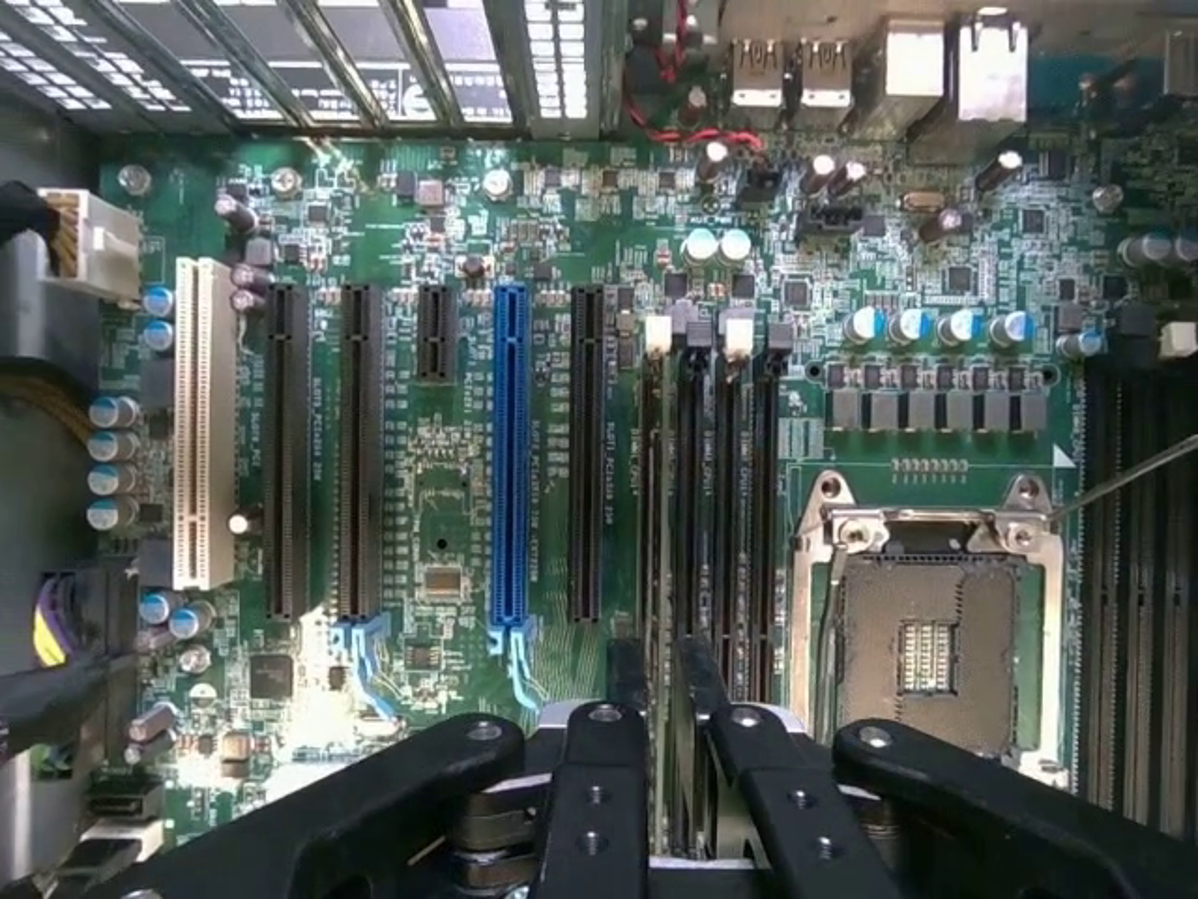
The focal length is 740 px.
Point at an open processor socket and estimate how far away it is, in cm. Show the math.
Position in the image: (927, 647)
Edges: (792, 625), (1060, 630)
Span in the image = √((1060 - 792)² + (630 - 625)²) = 268 px
Real span ≈ 7.6 cm
Distance = focal length × real span / span in the image = 740 × 7.6 / 268 = 21.0 cm
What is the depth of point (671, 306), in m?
0.20
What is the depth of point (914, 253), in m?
0.20
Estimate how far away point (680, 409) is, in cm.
19.9
